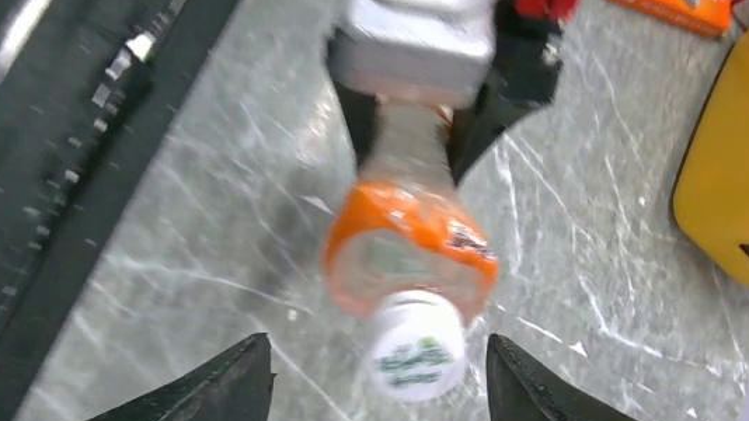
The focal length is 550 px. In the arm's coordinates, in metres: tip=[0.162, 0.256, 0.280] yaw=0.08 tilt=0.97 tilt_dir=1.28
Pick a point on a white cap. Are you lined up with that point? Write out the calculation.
White cap: at (418, 345)
Spot straight below the gripper: (362, 345)
Gap right in the picture ≈ 0.014 m
Gap up in the picture ≈ 0.000 m
Picture right, in the arm's axes = (cos(yaw), sin(yaw)) = (cos(0.08), sin(0.08)) = (0.997, 0.080)
Picture up, in the arm's axes = (-sin(yaw), cos(yaw)) = (-0.080, 0.997)
Move = gap right × picture right + gap up × picture up = 0.014 × (0.997, 0.080) + 0.000 × (-0.080, 0.997) = (0.014, 0.001) m
New position = tip + move = (0.162, 0.256) + (0.014, 0.001) = (0.176, 0.257) m
Length of the move = √(0.014² + 0.001²) = 0.014 m
Lined up (within 0.02 m)? 0.014 < 0.02, so yes
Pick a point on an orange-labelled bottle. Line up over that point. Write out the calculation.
Orange-labelled bottle: at (408, 261)
Spot straight below the gripper: (362, 345)
Gap right in the picture ≈ 0.027 m
Gap up in the picture ≈ 0.025 m
Picture right, in the arm's axes = (cos(yaw), sin(yaw)) = (cos(0.08), sin(0.08)) = (0.997, 0.080)
Picture up, in the arm's axes = (-sin(yaw), cos(yaw)) = (-0.080, 0.997)
Move = gap right × picture right + gap up × picture up = 0.027 × (0.997, 0.080) + 0.025 × (-0.080, 0.997) = (0.025, 0.027) m
New position = tip + move = (0.162, 0.256) + (0.025, 0.027) = (0.187, 0.283) m
Length of the move = √(0.025² + 0.027²) = 0.037 m
Lined up before the move (within 0.02 m)? 0.037 ≥ 0.02, so no
